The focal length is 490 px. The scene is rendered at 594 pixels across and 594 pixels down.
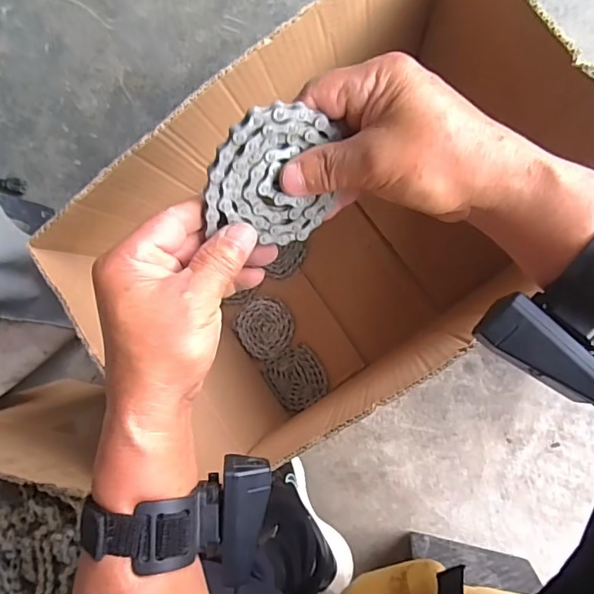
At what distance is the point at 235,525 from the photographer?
0.29 m

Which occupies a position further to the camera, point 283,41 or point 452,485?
point 452,485

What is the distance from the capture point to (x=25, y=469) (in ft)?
1.47

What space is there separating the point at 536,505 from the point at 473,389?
19.4cm

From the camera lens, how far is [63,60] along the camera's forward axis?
0.86 metres

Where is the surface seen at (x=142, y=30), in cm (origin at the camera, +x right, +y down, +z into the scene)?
(-26.4, -45.6, 84.2)

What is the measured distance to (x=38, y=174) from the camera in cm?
87.2

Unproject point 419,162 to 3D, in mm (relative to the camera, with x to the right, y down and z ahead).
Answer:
(61, -67, 244)

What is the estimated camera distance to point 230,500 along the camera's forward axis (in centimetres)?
28.7

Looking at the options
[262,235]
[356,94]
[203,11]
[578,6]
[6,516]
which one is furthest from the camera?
[203,11]

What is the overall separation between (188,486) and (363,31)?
43.0cm

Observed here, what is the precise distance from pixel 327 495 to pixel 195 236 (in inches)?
23.92

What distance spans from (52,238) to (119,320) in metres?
0.23

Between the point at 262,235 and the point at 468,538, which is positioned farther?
the point at 468,538

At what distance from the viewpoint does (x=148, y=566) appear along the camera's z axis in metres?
0.25

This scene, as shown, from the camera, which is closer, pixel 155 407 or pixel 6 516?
pixel 155 407

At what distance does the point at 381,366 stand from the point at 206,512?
1.660ft

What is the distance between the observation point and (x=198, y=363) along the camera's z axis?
0.26 metres

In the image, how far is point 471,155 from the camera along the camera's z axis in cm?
24.2

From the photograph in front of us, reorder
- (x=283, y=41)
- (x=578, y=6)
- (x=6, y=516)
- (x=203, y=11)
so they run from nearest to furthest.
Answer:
(x=283, y=41), (x=6, y=516), (x=578, y=6), (x=203, y=11)

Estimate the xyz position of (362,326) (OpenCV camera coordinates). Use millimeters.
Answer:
(104, 46, 776)

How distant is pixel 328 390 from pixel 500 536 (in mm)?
337

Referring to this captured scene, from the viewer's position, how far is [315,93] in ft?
0.87
